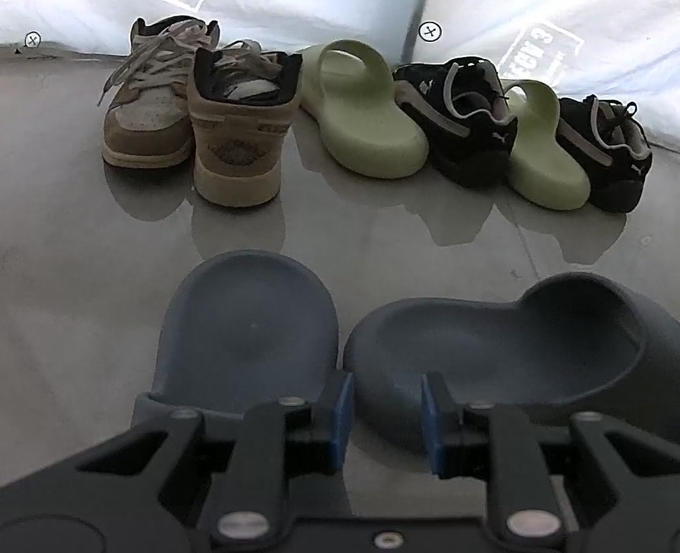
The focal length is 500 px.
Tell me how far into the scene point <523, 61> sits, measured from the camera. (Unit: m) Reply in plain English.
From where the picture was taken, point <523, 61> is about 0.589 m away.
Now find how far point <523, 61> is from point <336, 441>. (Unit: m) Reply in plain English.
A string stretched from point <336, 441> to point <523, 61> would measure 0.636 m.
Please verify whether the lens is less than 0.06 m from point <336, 441>. Reply YES or NO.
NO
Between point <667, 9> and point <48, 3>, what's the distance? (Unit: m) Reply in plain English.
A string stretched from point <667, 9> to point <48, 3> would measure 0.868 m.
